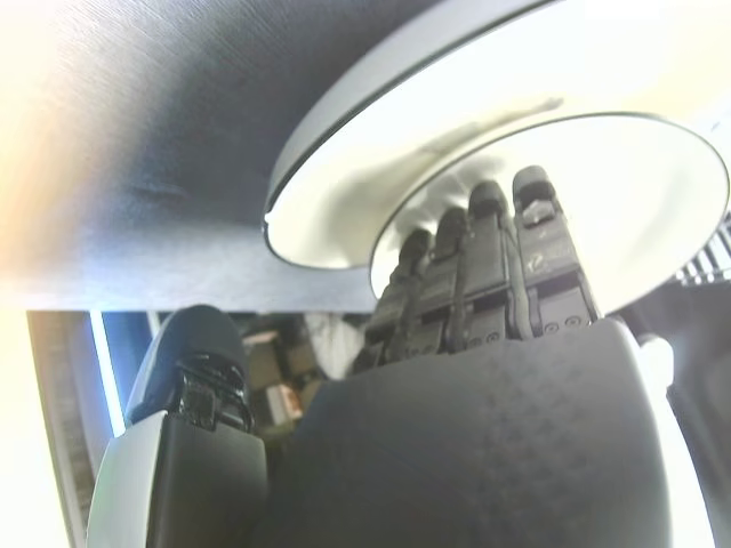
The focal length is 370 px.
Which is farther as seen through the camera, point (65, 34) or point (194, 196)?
point (194, 196)

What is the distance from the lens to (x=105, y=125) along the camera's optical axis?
10.0 centimetres

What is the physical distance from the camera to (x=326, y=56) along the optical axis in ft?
0.341

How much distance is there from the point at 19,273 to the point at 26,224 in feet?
0.138

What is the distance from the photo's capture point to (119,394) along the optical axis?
0.408 metres

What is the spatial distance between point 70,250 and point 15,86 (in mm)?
87

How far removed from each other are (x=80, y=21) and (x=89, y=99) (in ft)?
0.073

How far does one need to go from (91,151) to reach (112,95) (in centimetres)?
2.3

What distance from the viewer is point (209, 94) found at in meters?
0.102

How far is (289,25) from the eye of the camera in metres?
0.091

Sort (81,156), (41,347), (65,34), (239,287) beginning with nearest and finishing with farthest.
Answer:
(65,34), (81,156), (239,287), (41,347)

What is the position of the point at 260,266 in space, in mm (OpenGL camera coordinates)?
(-82, 16, -238)

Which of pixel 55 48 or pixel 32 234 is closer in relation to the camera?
pixel 55 48

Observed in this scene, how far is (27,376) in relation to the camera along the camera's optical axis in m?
0.362

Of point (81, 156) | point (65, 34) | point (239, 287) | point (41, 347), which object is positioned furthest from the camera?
point (41, 347)

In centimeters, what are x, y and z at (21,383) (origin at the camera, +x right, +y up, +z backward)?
(-36.1, -8.9, -35.7)

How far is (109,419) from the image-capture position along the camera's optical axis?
1.299 ft

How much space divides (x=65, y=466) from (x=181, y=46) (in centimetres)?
44.7

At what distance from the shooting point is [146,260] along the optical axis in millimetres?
180

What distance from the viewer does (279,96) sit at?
4.40 inches

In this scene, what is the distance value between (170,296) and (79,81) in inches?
6.75

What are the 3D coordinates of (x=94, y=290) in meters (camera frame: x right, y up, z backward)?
(-0.152, 0.001, -0.191)
